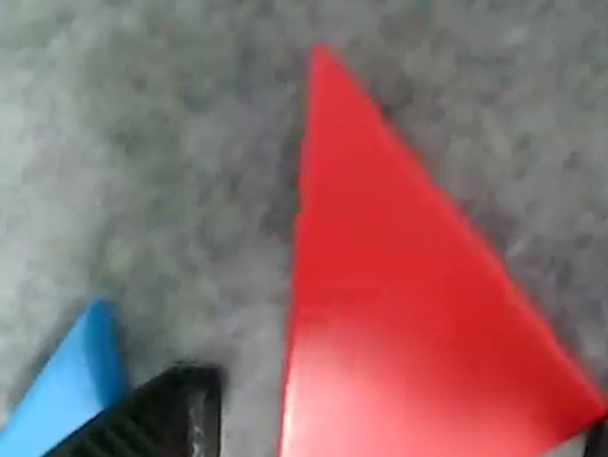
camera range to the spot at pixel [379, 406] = 108 mm.
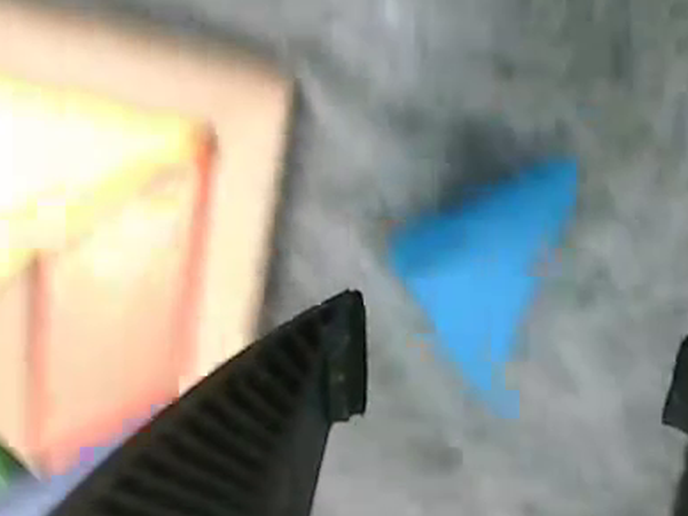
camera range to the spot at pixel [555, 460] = 162 mm.
